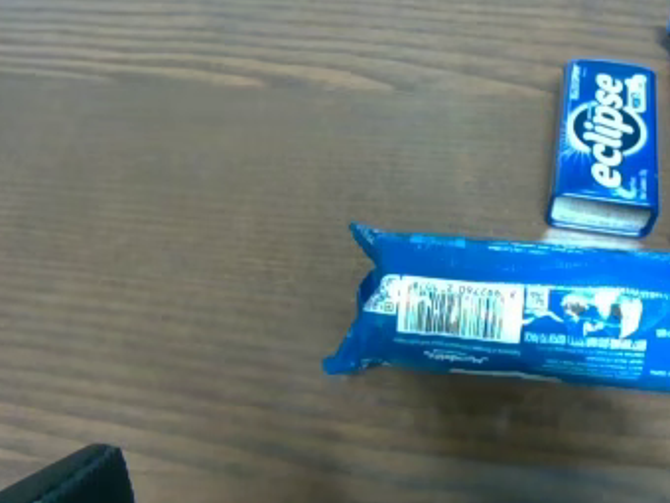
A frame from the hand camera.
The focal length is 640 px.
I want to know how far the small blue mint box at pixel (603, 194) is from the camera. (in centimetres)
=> 23.4 centimetres
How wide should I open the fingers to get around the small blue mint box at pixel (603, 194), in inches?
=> 1.5 inches
